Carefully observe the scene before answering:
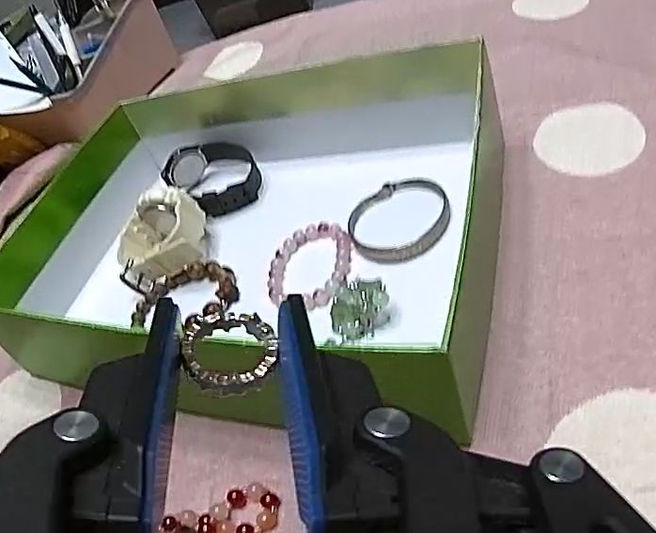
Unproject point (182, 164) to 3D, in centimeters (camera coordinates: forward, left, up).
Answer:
(40.3, 10.4, 7.3)

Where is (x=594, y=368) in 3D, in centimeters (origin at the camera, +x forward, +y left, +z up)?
(23.2, -11.7, -4.8)

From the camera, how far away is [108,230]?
1.317ft

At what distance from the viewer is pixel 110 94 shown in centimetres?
53.5

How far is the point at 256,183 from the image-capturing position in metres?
0.386

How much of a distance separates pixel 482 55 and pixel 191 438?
0.808 ft

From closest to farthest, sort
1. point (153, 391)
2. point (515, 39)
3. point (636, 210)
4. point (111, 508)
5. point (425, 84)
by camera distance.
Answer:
1. point (111, 508)
2. point (153, 391)
3. point (636, 210)
4. point (425, 84)
5. point (515, 39)

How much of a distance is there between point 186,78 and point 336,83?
11.64 inches

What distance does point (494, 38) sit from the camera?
17.20 inches

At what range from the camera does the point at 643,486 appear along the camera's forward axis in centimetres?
18.9

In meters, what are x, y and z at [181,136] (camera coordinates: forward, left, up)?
(0.416, 0.109, 0.096)

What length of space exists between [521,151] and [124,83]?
1.340 feet

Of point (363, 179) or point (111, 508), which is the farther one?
point (363, 179)

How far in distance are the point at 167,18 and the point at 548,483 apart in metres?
2.576

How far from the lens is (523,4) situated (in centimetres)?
46.0

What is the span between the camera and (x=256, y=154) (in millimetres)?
409

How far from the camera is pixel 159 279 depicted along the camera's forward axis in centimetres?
34.8

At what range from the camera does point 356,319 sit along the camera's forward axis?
0.286 meters

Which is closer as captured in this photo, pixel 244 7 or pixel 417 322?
pixel 417 322

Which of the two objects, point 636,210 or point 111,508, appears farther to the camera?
point 636,210

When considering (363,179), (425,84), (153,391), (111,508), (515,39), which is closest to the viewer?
(111,508)

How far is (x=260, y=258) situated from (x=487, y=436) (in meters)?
0.176

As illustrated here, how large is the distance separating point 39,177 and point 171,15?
2.086 metres
